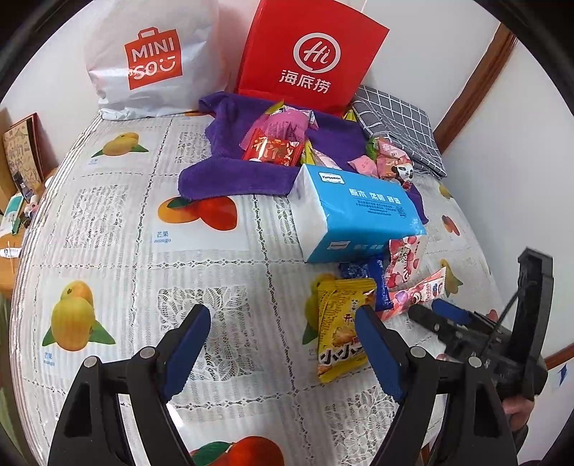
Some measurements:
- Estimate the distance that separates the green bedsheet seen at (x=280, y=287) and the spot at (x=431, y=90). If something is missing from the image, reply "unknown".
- unknown
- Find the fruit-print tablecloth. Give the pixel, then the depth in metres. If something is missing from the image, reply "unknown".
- (x=143, y=257), 0.169 m
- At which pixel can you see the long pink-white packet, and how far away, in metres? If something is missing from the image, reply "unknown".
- (x=416, y=294), 0.210 m
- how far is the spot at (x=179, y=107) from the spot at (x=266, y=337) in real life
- 0.374 m
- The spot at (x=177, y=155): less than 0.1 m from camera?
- Nope
